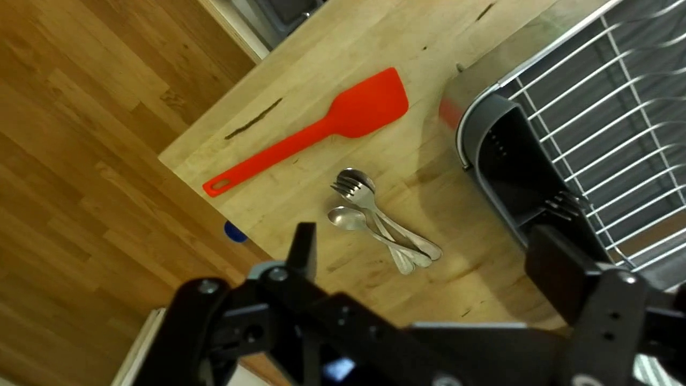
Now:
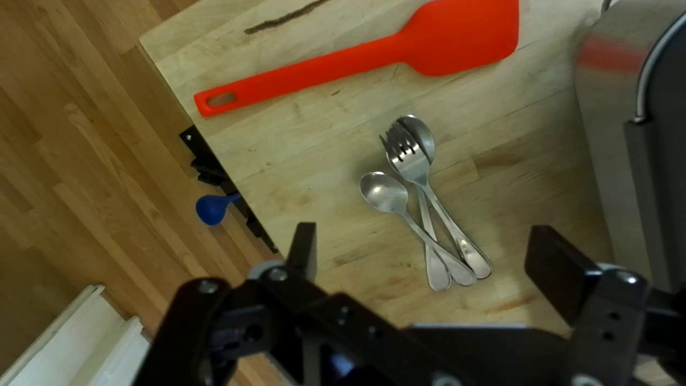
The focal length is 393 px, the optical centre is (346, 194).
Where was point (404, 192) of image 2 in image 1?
[361, 214]
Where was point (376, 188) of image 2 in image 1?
[340, 216]
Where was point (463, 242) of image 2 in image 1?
[414, 238]
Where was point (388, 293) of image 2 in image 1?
[372, 283]
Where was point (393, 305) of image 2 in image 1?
[378, 291]
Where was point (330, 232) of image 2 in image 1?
[319, 250]
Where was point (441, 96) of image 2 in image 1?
[368, 147]
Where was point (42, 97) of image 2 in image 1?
[75, 162]
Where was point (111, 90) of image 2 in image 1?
[129, 143]
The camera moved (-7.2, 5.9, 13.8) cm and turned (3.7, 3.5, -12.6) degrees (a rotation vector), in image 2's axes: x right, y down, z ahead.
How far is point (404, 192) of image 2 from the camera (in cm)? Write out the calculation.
Same point in image 1: (361, 214)
Lens distortion: small
With the camera's turn undone = (361, 214) rotated by (-3.7, -3.5, 12.6) degrees = (330, 240)
Disparity in x = 330 - 404 = -74 px
Pixels from centre = 330 - 346 = -16 px
Depth = (focal length × move right - pixels from centre × move ahead) / disparity = (393 × (-7.2) - (-16) × 13.8) / (-74) = (-2829.6 - (-220.8)) / (-74) = -2608.8 / (-74) = 35.3 cm
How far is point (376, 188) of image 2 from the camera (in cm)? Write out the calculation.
Same point in image 1: (340, 216)
Lens distortion: small
With the camera's turn undone = (340, 216) rotated by (-3.7, -3.5, 12.6) degrees = (309, 237)
Disparity in x = 309 - 376 = -67 px
Pixels from centre = 309 - 346 = -37 px
Depth = (focal length × move right - pixels from centre × move ahead) / disparity = (393 × (-7.2) - (-37) × 13.8) / (-67) = (-2829.6 - (-510.6)) / (-67) = -2319 / (-67) = 34.6 cm
